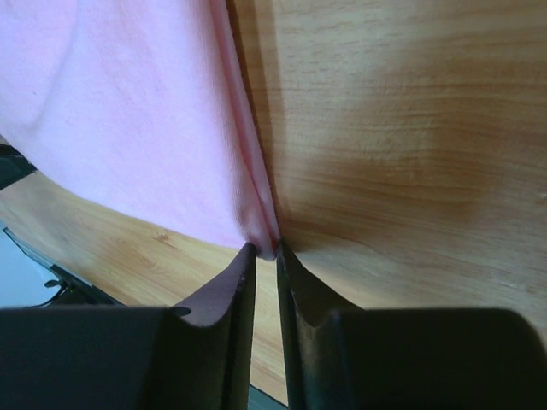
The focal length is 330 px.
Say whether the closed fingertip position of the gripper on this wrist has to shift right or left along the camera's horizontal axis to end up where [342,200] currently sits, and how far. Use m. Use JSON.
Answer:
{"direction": "right", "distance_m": 0.025}

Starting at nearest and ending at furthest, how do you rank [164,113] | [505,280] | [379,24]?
1. [379,24]
2. [505,280]
3. [164,113]

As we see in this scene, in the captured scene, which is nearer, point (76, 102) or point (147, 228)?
point (76, 102)

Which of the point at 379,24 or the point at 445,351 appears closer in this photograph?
the point at 445,351

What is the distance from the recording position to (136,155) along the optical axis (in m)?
0.16

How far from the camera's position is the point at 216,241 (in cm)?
16.2

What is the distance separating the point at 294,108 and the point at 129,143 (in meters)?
0.09

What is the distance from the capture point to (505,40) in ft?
0.20

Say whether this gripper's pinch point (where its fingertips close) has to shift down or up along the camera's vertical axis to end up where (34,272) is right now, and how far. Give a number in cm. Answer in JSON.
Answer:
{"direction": "down", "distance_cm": 14.1}

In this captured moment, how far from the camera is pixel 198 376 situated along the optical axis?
0.04m

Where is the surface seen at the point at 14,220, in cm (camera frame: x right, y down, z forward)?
(-43.4, 2.9, 55.6)

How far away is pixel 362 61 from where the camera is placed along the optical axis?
8.0 cm

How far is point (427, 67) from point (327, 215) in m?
0.06

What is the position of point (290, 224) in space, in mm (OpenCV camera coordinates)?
(8, 8, 135)

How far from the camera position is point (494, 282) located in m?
0.10

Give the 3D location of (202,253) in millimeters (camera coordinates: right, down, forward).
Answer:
(-41, 30, 201)

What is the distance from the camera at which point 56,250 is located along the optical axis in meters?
0.50

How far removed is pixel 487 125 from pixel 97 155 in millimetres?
178

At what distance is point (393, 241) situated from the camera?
110 mm

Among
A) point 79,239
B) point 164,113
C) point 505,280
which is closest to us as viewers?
point 505,280

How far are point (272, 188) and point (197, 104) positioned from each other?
41mm

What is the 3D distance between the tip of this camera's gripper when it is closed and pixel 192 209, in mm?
40

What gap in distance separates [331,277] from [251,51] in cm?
9.4

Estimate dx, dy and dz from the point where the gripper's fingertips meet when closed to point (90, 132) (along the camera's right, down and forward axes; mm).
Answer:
(-91, -57, 19)

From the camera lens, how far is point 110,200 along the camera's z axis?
0.663ft

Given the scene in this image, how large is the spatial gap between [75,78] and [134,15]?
2.41 inches

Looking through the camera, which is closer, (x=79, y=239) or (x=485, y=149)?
(x=485, y=149)
